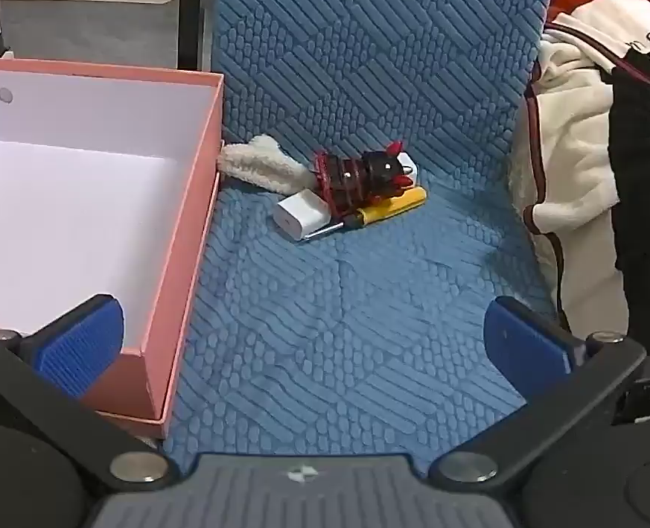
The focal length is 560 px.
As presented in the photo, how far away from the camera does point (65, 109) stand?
59.4 centimetres

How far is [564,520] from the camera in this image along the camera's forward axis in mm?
55

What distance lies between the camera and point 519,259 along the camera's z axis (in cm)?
62.5

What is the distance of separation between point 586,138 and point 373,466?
23.05 inches

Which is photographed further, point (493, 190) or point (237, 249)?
point (493, 190)

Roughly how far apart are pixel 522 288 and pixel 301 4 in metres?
0.388

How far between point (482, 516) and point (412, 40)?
0.595 metres

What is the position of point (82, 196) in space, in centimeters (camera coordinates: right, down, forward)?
(-27.3, -7.0, 59.2)

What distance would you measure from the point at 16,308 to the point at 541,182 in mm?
571

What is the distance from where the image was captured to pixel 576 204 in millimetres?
534

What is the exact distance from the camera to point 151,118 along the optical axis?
60.4cm

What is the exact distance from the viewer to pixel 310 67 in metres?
0.590

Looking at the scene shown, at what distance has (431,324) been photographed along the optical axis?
555 millimetres

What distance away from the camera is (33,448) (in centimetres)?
6.3

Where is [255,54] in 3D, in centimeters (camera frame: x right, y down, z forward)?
(-7.4, -22.2, 57.0)

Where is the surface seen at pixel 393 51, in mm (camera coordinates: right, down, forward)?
(77, -233, 589)

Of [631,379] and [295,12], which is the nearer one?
[631,379]

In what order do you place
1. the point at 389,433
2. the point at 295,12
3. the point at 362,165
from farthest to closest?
1. the point at 362,165
2. the point at 295,12
3. the point at 389,433

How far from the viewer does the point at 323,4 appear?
540mm

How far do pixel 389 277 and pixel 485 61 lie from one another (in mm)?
272

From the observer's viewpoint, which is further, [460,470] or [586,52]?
[586,52]

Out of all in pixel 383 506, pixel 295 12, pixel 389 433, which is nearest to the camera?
pixel 383 506

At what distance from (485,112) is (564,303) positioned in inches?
9.94
